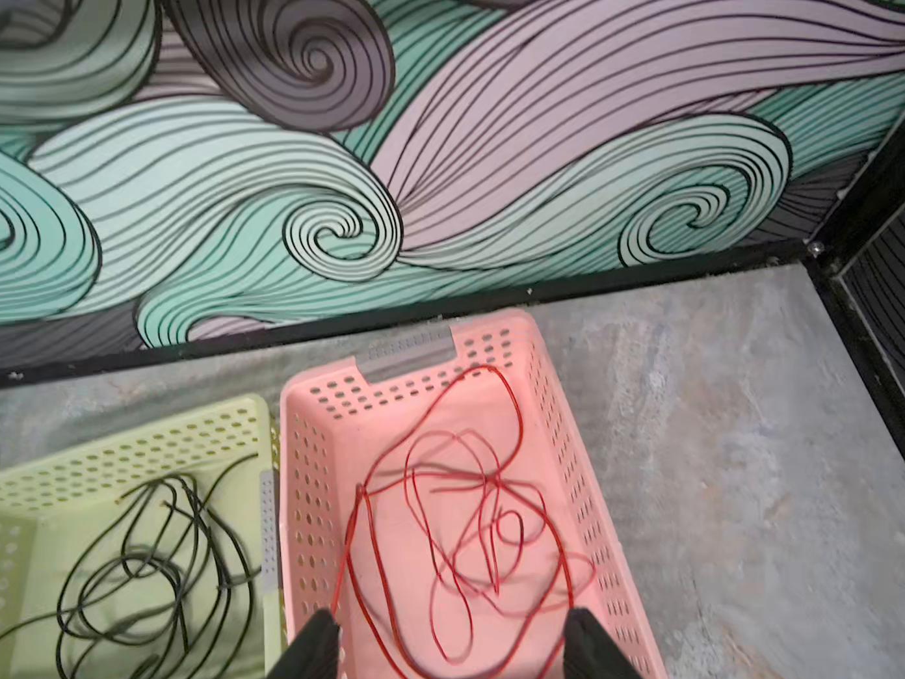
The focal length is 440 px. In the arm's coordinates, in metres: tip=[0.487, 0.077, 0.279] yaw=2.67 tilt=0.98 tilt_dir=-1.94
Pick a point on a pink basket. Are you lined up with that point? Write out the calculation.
Pink basket: pixel (612, 555)
Spot straight below the gripper: (494, 644)
Error right in the picture: about 0.079 m
Error up in the picture: about 0.046 m
Picture right, in the arm's axes = (cos(yaw), sin(yaw)) = (cos(2.67), sin(2.67)) = (-0.891, 0.454)
Picture up, in the arm's axes = (-sin(yaw), cos(yaw)) = (-0.454, -0.891)
Move = error right * picture right + error up * picture up = 0.079 * (-0.891, 0.454) + 0.046 * (-0.454, -0.891) = (-0.091, -0.005) m
New position = tip + move = (0.487, 0.077) + (-0.091, -0.005) = (0.396, 0.072) m
Distance to move = sqrt((-0.091)^2 + (-0.005)^2) = 0.091 m
Lined up (within 0.02 m)? 0.091 >= 0.02, so no
